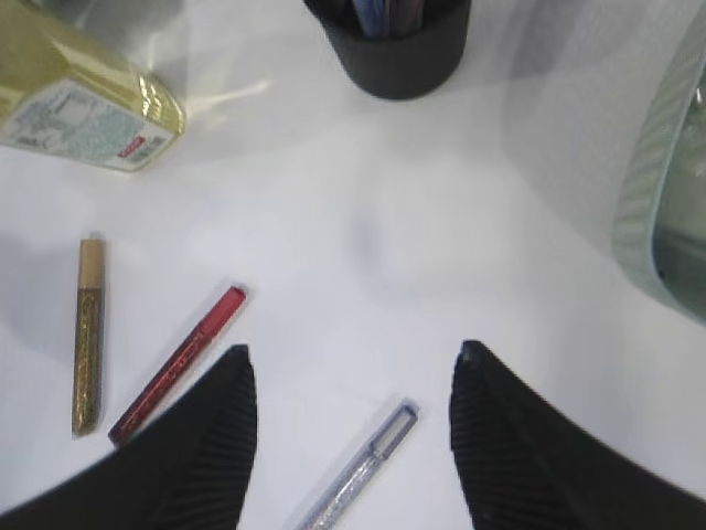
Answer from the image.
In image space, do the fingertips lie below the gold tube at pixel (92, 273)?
yes
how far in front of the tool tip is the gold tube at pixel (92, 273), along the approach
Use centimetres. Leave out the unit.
22
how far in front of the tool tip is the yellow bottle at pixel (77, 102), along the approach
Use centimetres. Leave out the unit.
16
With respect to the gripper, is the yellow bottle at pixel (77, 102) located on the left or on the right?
left
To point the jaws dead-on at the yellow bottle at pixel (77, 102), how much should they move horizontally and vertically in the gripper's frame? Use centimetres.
left: 12; up: 3
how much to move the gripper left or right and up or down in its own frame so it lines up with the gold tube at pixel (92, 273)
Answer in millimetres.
left: 163; down: 90
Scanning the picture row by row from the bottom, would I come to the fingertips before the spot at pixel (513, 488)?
no
